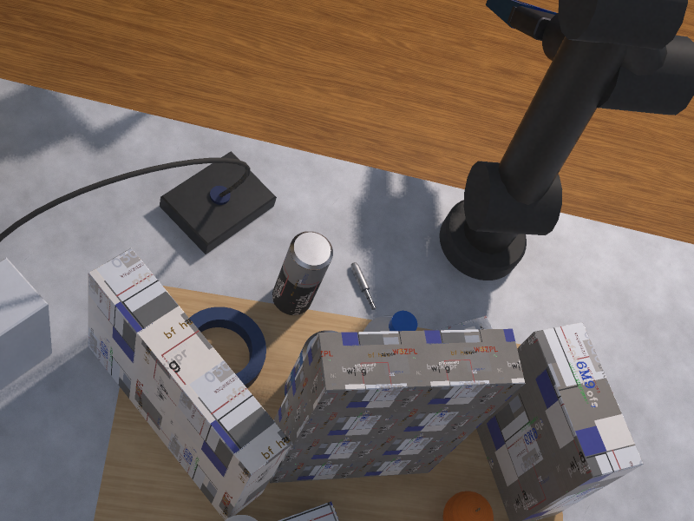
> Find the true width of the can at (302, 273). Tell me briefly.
I'd put it at 5.2 centimetres.
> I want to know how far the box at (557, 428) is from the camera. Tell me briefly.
Around 101.2 centimetres.
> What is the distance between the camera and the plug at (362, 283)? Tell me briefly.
Depth: 124.9 centimetres.
